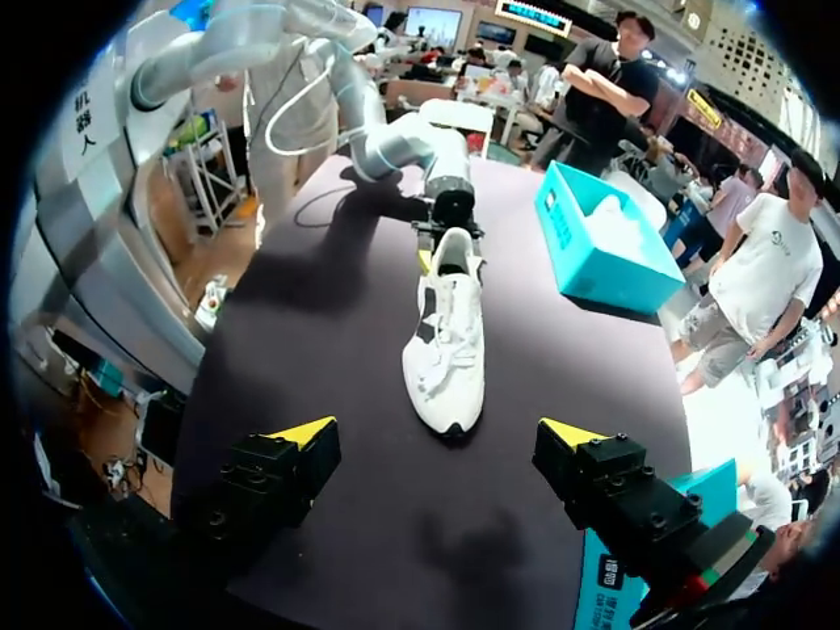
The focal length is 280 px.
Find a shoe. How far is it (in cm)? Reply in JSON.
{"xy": [444, 351], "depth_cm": 33.6}
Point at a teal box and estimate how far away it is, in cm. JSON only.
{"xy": [593, 274], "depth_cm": 47.1}
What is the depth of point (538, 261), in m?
0.576
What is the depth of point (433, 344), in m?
0.353
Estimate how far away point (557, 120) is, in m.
1.045
